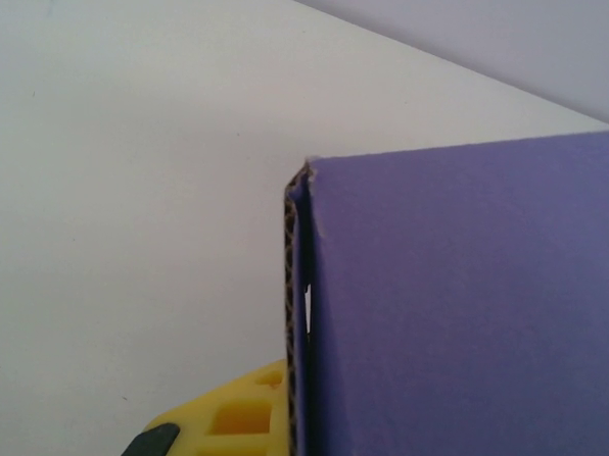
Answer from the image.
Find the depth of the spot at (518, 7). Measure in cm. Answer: It's roughly 44.2 cm from the lens.
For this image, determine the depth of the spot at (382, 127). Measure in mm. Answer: 387 mm, roughly.
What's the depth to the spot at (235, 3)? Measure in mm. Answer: Estimated at 413 mm.
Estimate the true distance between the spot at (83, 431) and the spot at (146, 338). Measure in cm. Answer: Close to 5.3 cm.
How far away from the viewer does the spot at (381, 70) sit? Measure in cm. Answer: Its depth is about 43.5 cm.
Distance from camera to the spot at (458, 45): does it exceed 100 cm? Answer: No
